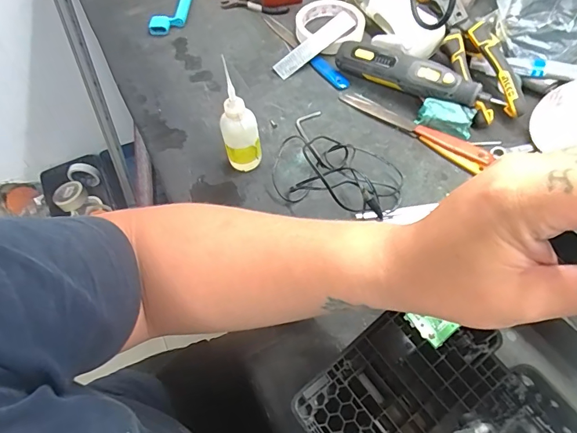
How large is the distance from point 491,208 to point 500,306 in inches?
1.99

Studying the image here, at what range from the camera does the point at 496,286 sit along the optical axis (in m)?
0.198

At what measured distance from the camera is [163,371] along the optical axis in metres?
0.538

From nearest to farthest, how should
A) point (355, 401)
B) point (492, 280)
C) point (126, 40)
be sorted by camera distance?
point (492, 280) → point (355, 401) → point (126, 40)

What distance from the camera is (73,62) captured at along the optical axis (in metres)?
0.992

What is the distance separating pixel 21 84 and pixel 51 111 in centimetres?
9.8

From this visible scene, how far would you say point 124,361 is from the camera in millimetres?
581

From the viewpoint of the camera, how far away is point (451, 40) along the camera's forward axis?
51.2 cm

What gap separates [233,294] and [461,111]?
0.328m

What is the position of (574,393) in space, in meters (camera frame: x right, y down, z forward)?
(0.231, 0.143, 0.341)

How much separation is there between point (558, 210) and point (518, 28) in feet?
1.503

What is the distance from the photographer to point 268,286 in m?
0.297

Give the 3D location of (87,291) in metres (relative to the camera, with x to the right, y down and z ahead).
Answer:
(-0.137, 0.051, 0.283)

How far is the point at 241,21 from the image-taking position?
597 millimetres

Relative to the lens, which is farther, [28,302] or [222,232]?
[222,232]

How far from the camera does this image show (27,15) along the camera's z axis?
2.974 feet

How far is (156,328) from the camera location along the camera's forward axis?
1.200 ft

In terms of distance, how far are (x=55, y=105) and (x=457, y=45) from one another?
1.075 metres

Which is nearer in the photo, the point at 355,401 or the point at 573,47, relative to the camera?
the point at 355,401

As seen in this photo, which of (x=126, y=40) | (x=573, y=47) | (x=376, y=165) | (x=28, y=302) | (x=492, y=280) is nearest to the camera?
(x=492, y=280)

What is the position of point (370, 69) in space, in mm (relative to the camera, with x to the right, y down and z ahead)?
(97, -175, 491)

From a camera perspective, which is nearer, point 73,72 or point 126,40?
point 126,40

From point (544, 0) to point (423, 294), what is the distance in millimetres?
470
